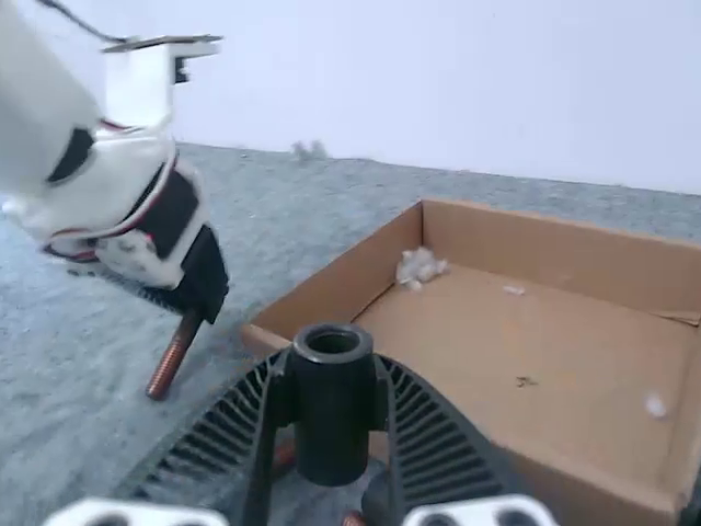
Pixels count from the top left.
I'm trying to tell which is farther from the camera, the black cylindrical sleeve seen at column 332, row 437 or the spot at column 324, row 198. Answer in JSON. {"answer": "spot at column 324, row 198"}
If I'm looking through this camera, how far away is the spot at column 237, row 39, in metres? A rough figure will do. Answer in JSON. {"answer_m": 0.63}
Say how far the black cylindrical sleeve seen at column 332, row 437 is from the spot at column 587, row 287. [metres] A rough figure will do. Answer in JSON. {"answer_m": 0.27}
